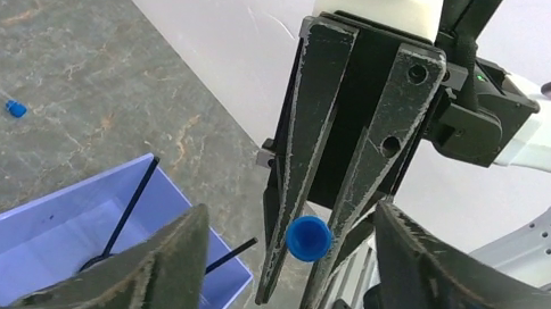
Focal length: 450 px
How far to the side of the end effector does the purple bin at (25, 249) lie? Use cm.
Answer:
Left by 23.1 cm
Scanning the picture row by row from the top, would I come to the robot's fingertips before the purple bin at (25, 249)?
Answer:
Yes
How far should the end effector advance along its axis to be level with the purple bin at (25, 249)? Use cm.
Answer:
10.2 cm
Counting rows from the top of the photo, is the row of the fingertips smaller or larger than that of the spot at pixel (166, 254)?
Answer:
Smaller
